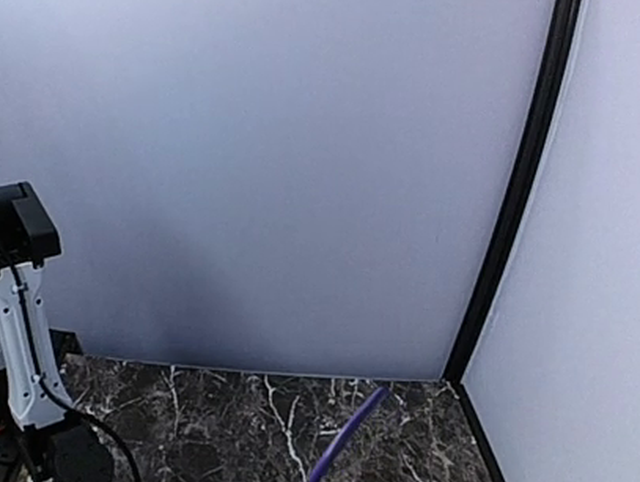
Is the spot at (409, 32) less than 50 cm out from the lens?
no
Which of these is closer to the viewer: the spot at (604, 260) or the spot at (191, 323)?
spot at (604, 260)
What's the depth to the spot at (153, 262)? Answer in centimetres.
84.8
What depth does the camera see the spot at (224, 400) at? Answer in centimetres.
83.5
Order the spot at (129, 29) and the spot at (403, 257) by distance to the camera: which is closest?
spot at (129, 29)
